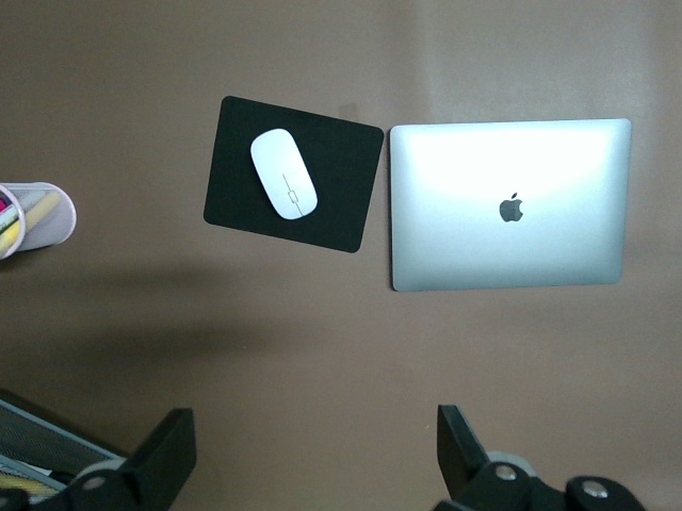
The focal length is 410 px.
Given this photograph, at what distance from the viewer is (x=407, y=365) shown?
0.566 meters

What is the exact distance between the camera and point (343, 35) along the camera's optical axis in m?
0.498

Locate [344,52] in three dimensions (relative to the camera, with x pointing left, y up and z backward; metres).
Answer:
(0.000, 0.253, -0.502)

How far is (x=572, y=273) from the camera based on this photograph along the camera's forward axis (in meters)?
0.542

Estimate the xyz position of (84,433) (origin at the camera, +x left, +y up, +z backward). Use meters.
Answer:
(0.367, -0.246, -0.579)

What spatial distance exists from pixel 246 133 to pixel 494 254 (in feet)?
1.157

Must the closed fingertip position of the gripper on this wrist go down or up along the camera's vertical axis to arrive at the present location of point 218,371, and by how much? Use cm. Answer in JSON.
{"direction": "down", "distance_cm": 9.0}

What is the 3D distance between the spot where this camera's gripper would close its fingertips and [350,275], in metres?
0.384

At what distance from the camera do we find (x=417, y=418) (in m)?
0.579

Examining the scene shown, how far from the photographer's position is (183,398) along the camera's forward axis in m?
0.572

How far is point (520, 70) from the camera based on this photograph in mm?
506

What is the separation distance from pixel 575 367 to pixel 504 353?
10.4 cm

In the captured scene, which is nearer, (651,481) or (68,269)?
(68,269)

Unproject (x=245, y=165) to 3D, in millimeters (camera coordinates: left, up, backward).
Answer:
(124, 119, -520)

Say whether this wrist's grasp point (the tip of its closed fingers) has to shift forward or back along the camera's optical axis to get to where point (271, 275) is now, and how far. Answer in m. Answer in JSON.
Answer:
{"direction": "forward", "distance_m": 0.380}

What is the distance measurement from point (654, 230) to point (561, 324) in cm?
17.1

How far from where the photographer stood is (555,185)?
0.522m

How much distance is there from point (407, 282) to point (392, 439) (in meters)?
0.229

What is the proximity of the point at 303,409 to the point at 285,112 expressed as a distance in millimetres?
398

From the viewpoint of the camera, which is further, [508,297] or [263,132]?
[508,297]

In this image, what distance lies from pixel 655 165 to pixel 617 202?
2.66 inches

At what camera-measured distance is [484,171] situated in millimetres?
518

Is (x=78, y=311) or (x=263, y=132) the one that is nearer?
(x=263, y=132)

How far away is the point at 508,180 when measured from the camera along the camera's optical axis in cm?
52.0

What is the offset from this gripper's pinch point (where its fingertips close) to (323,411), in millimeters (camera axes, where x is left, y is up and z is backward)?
(19, -149, -412)
